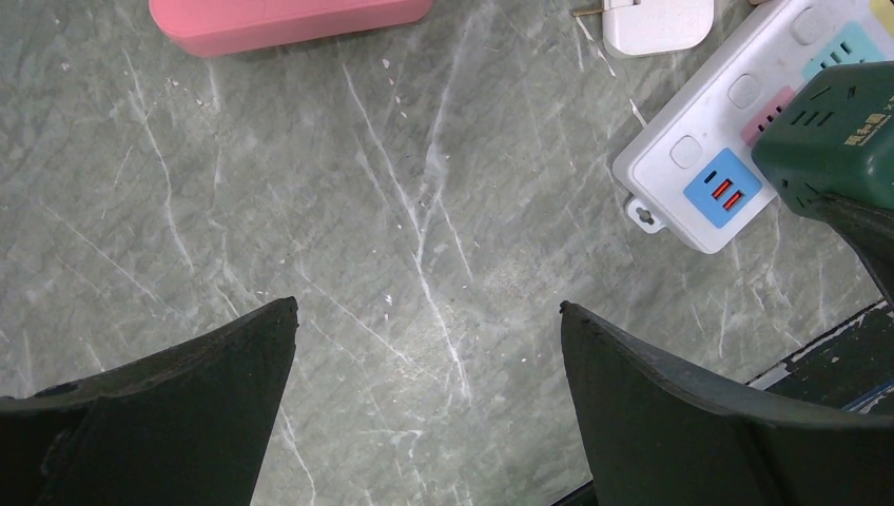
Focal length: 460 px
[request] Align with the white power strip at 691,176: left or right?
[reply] right
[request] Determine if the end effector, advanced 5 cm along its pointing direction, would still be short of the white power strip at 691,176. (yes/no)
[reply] yes
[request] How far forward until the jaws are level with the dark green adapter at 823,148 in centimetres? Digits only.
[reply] 7.2
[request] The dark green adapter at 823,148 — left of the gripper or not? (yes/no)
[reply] no
